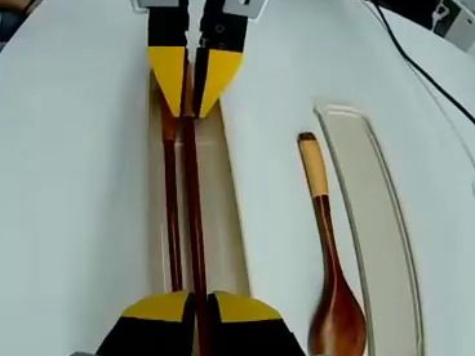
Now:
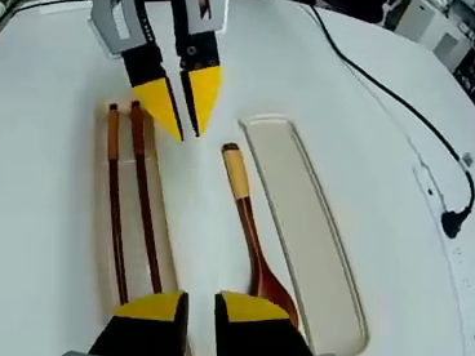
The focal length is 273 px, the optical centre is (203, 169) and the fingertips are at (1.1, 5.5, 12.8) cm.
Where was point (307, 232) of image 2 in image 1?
[381, 240]
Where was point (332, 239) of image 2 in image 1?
[403, 250]
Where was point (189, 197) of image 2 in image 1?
[261, 190]
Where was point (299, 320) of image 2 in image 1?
[366, 335]
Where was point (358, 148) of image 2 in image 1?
[426, 155]
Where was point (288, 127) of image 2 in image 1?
[362, 121]
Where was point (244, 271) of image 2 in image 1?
[319, 277]
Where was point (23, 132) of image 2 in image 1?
[64, 101]
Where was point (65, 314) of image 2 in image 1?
[92, 309]
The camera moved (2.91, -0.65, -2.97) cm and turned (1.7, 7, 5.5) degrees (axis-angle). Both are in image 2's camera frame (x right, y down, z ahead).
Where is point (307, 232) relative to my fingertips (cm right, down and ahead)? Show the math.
In image 1: (381, 240)
Lens distortion: too large to triangulate
Estimated depth: about 21.0 cm
Right of the camera: about 8.6 cm
Down from the camera: about 5.2 cm
Offset = (right, down, depth) - fingertips = (8.6, 5.2, 21.0) - (1.1, 5.5, 12.8) = (7.5, -0.3, 8.2) cm
If I closed now, would that point be between the fingertips? no
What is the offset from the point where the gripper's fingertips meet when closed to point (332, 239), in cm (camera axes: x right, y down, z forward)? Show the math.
In image 1: (403, 250)
Lens distortion: too large to triangulate
Estimated depth: about 20.9 cm
Right of the camera: about 11.0 cm
Down from the camera: about 5.9 cm
Offset = (right, down, depth) - fingertips = (11.0, 5.9, 20.9) - (1.1, 5.5, 12.8) = (9.9, 0.4, 8.1) cm
If I closed now, would that point be between the fingertips? no
